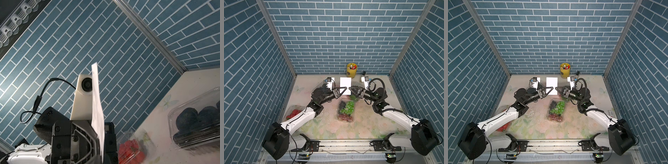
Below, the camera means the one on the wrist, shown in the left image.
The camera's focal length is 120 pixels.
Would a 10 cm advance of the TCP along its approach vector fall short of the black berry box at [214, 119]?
yep
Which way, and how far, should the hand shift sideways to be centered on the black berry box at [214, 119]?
right by 30.7 cm
